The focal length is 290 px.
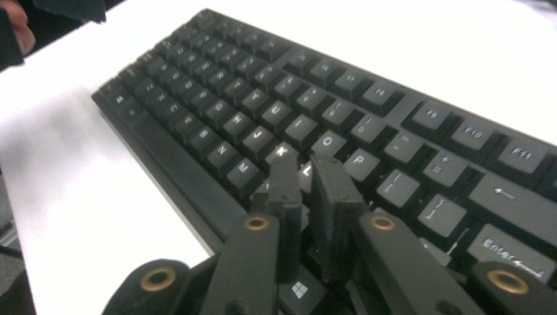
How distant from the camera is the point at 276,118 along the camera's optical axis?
0.518 ft

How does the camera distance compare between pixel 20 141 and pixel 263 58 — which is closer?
pixel 263 58

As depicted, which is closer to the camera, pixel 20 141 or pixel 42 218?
pixel 42 218

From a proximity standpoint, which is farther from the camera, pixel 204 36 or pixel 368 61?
pixel 204 36

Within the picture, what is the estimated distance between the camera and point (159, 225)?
163 mm

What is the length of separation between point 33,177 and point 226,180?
17.2 centimetres

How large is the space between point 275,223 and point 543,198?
10.6 cm

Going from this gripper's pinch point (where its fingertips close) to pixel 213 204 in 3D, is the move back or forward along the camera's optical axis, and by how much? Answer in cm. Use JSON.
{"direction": "forward", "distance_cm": 2.8}

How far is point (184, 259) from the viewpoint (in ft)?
0.486

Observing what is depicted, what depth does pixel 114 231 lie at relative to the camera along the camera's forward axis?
169mm

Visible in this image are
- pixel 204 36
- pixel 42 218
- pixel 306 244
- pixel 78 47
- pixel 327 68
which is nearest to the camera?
pixel 306 244

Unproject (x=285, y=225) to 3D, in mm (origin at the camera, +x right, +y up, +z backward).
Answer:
(2, -16, -69)

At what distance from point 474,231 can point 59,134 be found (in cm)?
29.1

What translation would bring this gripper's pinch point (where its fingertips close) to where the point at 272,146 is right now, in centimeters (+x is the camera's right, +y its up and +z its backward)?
(-1.2, 1.2, -3.8)

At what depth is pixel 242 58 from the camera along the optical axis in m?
0.199

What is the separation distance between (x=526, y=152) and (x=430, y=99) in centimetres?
4.6

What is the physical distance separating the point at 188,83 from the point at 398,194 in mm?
153

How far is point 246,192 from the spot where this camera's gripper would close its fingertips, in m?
0.037

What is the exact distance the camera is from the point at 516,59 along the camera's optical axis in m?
0.168

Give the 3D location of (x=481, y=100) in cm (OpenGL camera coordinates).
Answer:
(11.4, 3.2, -15.8)

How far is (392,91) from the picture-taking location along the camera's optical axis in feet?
0.483

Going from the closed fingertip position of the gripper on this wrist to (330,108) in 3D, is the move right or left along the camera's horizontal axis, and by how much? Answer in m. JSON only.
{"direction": "right", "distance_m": 0.019}

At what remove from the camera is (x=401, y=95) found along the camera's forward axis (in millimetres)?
147

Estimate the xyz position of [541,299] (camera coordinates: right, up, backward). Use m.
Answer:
(0.044, -0.024, -0.047)

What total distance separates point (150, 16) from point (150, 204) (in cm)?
25.0

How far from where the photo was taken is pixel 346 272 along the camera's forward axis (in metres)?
0.074

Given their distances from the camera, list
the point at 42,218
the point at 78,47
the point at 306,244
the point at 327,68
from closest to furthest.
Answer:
the point at 306,244 < the point at 327,68 < the point at 42,218 < the point at 78,47
